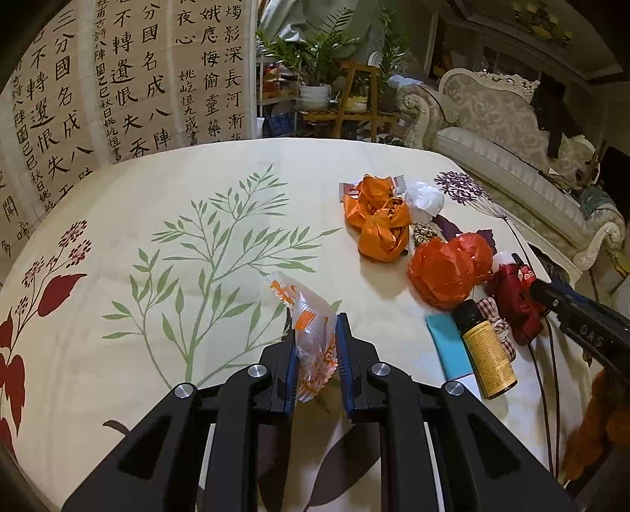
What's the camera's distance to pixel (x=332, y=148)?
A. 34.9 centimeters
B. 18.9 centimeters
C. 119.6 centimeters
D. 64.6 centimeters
A
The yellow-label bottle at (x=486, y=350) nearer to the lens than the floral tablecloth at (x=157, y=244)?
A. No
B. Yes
B
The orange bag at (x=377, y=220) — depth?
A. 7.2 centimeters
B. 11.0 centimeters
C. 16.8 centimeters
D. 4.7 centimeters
C
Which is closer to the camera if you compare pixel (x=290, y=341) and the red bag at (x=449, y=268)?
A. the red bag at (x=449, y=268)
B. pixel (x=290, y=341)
B
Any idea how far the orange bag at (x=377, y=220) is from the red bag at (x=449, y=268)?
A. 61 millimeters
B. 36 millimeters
A
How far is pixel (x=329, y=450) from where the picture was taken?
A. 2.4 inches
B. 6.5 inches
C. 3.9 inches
C
